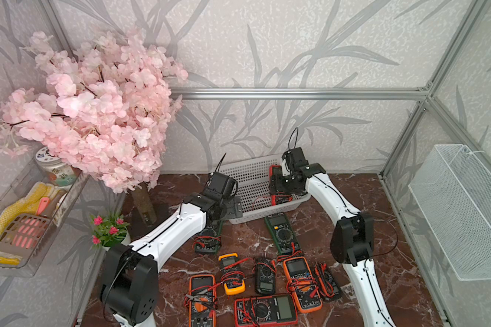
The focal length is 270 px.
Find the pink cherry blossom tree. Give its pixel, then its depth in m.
(103, 106), 0.533 m
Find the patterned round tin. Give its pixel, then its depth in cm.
(65, 176), 73.7 cm
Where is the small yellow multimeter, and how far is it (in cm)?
(235, 284), 85.8 cm
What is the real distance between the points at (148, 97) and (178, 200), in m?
0.514
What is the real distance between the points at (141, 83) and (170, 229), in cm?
37.9
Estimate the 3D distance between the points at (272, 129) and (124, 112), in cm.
65.2
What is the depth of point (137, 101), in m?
0.682
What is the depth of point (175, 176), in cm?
123.1
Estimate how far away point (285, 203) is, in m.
1.005
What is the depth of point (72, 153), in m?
0.623
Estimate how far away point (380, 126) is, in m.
1.099
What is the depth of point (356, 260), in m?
0.685
